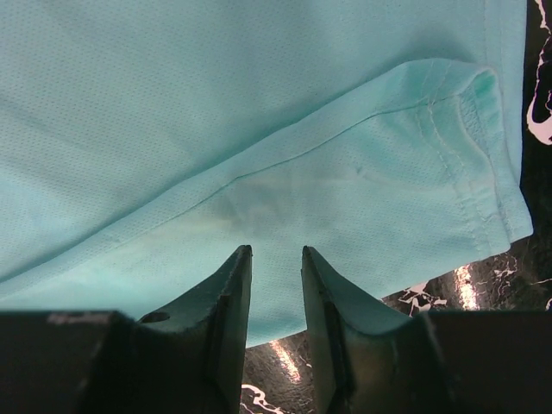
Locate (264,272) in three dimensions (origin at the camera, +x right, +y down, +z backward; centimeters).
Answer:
(-0.8, 3.1, -17.0)

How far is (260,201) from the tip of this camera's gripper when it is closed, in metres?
0.02

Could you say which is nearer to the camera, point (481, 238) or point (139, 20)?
point (139, 20)

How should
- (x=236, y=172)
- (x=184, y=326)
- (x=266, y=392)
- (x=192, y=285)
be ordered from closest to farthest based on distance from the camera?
(x=184, y=326), (x=236, y=172), (x=192, y=285), (x=266, y=392)

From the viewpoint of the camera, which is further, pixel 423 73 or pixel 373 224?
pixel 373 224

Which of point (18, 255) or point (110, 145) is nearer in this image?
point (110, 145)

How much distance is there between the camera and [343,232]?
161 mm

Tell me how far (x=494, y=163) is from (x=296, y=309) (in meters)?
0.12

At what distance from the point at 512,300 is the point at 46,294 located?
261 mm

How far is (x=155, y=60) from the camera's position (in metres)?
0.12

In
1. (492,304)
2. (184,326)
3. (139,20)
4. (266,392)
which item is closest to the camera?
(184,326)

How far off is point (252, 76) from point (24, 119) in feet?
0.29

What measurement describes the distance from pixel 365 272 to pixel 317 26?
11.4 centimetres

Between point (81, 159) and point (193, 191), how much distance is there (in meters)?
0.05

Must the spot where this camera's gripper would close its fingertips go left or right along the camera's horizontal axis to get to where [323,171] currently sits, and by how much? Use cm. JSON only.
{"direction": "right", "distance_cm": 2.0}

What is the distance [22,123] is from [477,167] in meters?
0.19

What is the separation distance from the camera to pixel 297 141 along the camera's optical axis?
0.452 ft

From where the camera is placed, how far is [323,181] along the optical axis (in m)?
0.15

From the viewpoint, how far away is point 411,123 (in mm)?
135

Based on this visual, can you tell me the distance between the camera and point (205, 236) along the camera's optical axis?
0.16 m

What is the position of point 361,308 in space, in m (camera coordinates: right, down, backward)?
(0.020, 0.023, -0.080)

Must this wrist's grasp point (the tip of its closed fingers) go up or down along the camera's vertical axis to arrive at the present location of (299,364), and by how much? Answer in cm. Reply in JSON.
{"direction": "down", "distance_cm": 7.8}

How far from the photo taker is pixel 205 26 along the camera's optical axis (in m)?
0.12

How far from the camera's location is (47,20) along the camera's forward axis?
113mm

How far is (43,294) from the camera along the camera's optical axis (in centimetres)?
16.8

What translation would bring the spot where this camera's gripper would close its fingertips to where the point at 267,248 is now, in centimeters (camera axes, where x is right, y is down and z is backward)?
(-0.4, -0.1, -1.4)

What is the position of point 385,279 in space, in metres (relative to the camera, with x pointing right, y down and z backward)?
(0.055, 0.035, -0.174)
